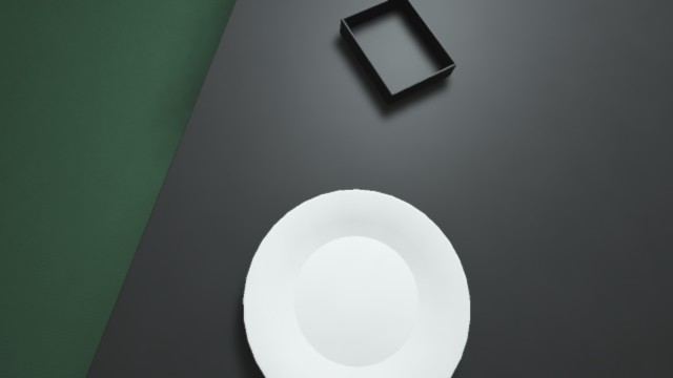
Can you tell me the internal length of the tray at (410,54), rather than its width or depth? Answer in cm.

14

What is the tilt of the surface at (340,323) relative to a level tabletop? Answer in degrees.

0

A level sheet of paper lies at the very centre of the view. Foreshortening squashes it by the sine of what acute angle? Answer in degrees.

72

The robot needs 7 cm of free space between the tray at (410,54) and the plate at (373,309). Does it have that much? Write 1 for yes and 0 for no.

1

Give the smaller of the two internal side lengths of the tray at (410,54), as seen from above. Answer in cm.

10

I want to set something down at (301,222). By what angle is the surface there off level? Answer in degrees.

23

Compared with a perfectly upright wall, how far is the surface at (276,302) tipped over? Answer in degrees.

69

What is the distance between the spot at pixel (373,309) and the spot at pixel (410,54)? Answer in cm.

37

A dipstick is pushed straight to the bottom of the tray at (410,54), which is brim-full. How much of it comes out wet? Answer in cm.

3

